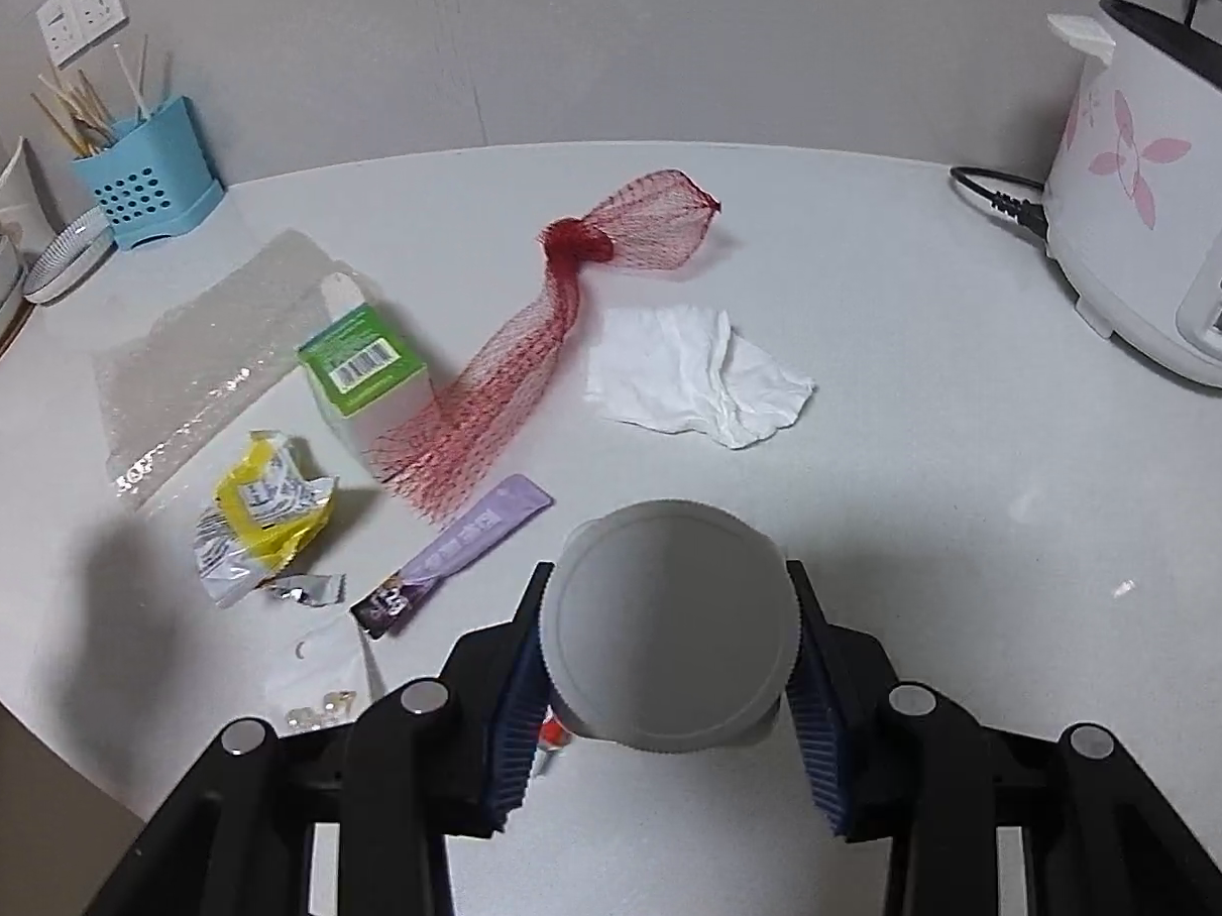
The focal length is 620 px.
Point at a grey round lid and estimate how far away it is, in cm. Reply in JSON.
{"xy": [667, 610], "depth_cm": 8.5}
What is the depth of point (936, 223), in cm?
41.3
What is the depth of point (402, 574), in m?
0.256
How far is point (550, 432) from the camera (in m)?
0.307
